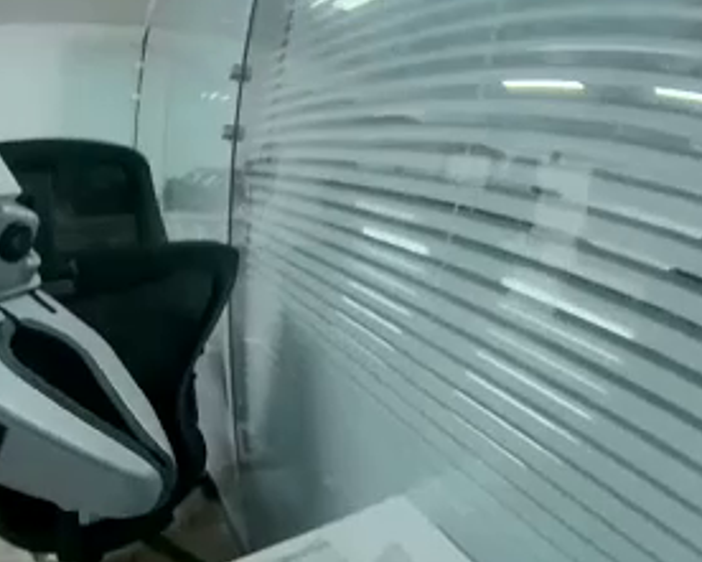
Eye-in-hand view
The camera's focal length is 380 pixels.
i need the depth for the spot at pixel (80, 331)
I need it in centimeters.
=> Looking through the camera, the spot at pixel (80, 331) is about 17.5 cm away.
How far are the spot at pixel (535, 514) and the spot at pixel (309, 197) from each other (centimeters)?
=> The actual distance between the spot at pixel (535, 514) and the spot at pixel (309, 197) is close to 46.7 cm.
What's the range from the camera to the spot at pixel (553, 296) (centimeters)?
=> From the lens, the spot at pixel (553, 296) is about 23.8 cm away.
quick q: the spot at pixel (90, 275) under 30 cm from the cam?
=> no
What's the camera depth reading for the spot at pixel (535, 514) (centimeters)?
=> The spot at pixel (535, 514) appears at a camera distance of 23.2 cm.
